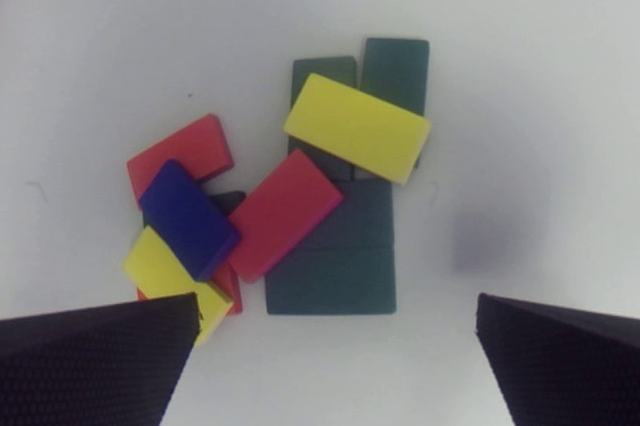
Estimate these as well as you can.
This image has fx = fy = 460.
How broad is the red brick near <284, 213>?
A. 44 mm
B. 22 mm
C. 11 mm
B.
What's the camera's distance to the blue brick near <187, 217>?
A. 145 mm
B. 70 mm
A.
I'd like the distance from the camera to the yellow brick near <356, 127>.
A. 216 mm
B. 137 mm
B.
